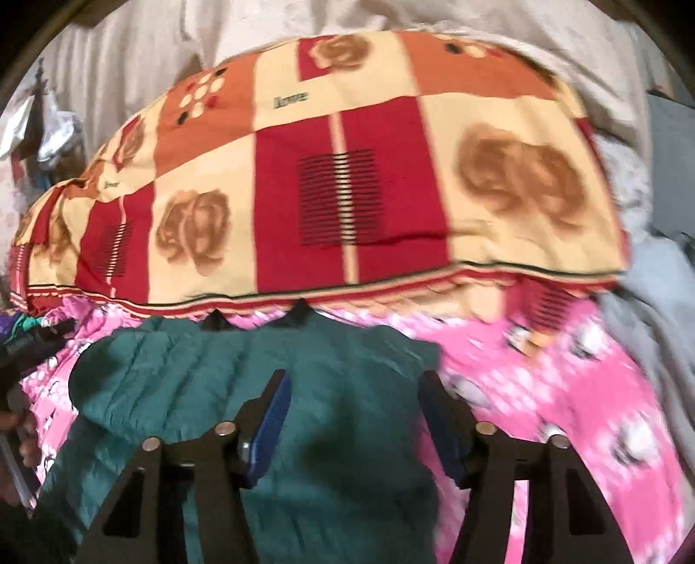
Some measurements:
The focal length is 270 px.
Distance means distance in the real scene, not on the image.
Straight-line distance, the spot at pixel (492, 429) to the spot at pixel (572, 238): 32.4 cm.
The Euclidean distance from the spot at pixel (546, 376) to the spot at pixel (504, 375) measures 5.6 cm.
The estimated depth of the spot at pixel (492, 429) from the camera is 6.9 cm.
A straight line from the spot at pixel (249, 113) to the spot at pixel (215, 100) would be 10.6 cm long.
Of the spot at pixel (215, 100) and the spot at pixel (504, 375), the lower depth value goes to the spot at pixel (504, 375).
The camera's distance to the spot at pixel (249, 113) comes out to 34.6 cm.
